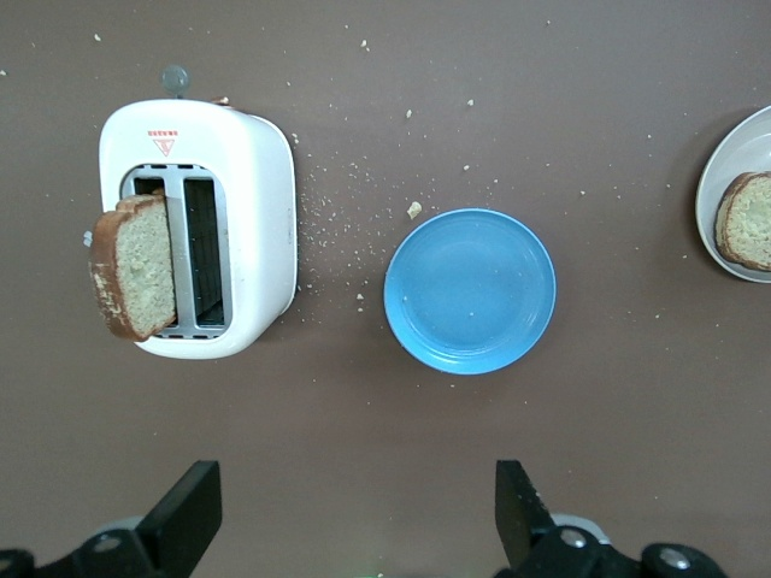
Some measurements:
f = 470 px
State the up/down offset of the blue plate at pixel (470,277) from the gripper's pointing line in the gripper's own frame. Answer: 4.8 cm up
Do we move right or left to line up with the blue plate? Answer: right
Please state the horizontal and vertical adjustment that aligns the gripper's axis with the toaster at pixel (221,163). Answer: 12.5 cm to the left, 14.9 cm up
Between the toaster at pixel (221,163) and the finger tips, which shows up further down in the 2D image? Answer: the finger tips
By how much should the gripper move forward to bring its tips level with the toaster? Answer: about 22.2 cm
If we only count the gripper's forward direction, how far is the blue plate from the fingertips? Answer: about 39.1 cm
